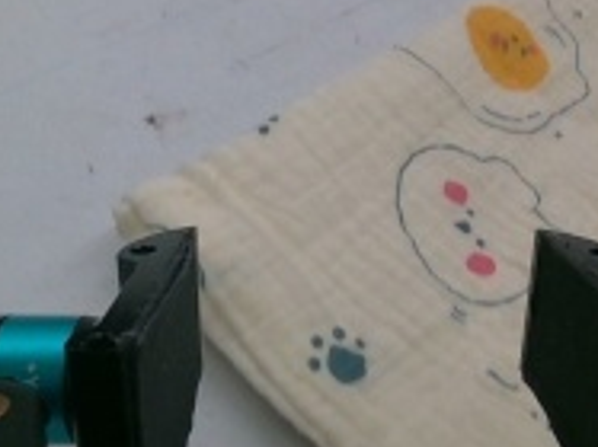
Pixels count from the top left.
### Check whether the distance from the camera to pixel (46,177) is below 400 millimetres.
yep

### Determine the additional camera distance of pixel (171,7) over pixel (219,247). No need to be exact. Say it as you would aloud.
ninety-five millimetres

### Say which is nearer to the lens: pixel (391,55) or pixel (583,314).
pixel (583,314)

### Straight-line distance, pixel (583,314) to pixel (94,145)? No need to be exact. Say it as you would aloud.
one hundred fifty-six millimetres

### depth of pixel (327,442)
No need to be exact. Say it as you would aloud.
one hundred forty-nine millimetres

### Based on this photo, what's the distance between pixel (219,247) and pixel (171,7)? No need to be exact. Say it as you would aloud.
one hundred thirty-two millimetres

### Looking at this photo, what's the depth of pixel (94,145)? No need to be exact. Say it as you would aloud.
two hundred six millimetres

